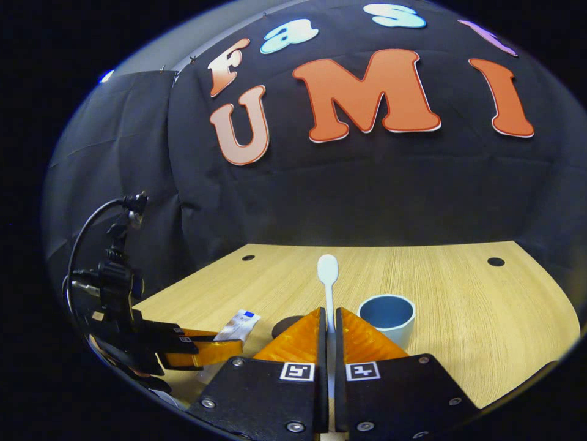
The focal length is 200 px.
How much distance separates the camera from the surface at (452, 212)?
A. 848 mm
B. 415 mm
B
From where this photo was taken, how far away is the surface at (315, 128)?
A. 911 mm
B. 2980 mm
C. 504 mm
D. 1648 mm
C
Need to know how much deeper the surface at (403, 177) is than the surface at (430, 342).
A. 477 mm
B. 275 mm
B
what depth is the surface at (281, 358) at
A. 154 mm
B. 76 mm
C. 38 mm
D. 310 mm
B
